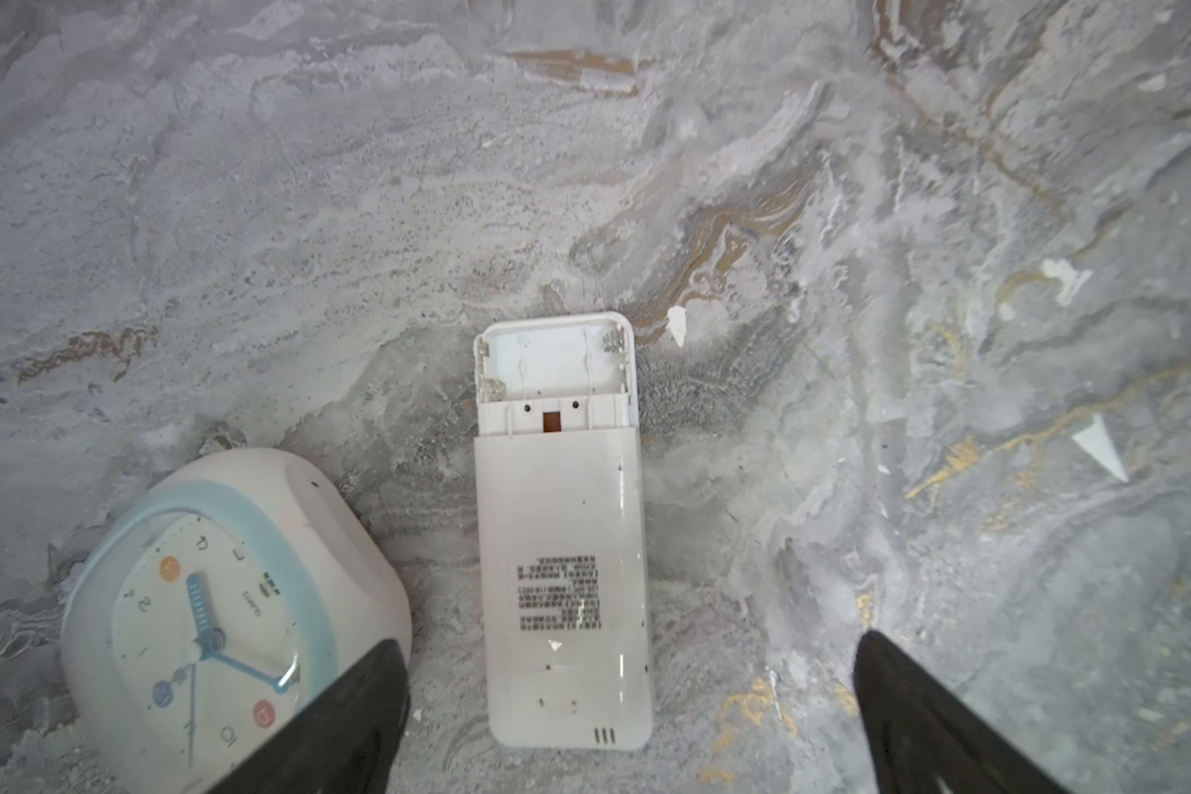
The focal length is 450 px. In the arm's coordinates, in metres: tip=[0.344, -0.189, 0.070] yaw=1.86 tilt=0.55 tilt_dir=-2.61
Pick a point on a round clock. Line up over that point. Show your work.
Round clock: pixel (240, 590)
Where the gripper would land: (646, 590)
Gap right in the image ≈ -0.123 m
Gap up in the image ≈ 0.000 m
Image right, in the arm's axes = (cos(yaw), sin(yaw)) = (cos(1.86), sin(1.86)) = (-0.285, 0.958)
Image up, in the arm's axes = (-sin(yaw), cos(yaw)) = (-0.958, -0.285)
Move = gap right × image right + gap up × image up = -0.123 × (-0.285, 0.958) + 0.000 × (-0.958, -0.285) = (0.035, -0.118) m
Goal = tip + move = (0.344, -0.189) + (0.035, -0.118) = (0.379, -0.307) m
Length of the move = √(0.035² + (-0.118)²) = 0.123 m
Lined up before the move (within 0.02 m)? 0.123 ≥ 0.02, so no
